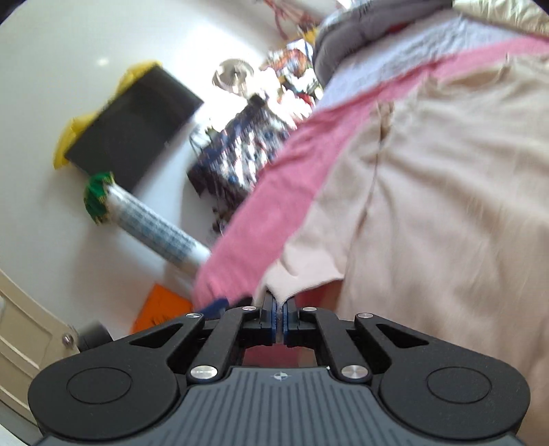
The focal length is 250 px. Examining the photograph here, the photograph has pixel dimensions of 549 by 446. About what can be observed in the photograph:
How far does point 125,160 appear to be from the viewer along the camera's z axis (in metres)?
1.265

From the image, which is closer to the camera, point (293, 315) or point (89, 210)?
point (293, 315)

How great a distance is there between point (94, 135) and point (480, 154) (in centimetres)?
169.1

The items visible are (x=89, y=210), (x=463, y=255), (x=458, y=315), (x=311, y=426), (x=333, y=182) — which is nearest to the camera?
(x=311, y=426)

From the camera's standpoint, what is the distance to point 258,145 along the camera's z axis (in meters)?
1.582

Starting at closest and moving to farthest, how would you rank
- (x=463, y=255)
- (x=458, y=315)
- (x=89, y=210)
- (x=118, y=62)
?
1. (x=458, y=315)
2. (x=463, y=255)
3. (x=89, y=210)
4. (x=118, y=62)

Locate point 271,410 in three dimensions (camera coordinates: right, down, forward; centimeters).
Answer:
(-0.2, 3.6, 4.4)

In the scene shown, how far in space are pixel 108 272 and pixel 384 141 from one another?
4.881 ft

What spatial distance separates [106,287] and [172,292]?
41.3 centimetres

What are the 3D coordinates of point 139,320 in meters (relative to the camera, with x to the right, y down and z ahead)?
(-0.816, 0.491, 1.278)

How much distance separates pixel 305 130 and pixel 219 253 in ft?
1.237

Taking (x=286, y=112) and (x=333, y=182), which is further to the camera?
(x=286, y=112)

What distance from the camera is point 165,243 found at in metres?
1.232

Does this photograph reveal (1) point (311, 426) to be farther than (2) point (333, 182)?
No

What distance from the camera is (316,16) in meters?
1.775

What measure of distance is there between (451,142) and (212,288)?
430mm

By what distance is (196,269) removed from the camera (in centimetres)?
132.4

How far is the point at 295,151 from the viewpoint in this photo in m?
0.591

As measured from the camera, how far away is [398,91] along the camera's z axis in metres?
0.409

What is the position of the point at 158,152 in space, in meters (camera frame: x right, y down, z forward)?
(-0.750, -0.516, 1.393)

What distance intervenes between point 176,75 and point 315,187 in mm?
1781

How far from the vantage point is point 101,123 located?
116.3 cm

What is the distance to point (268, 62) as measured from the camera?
1.921 m
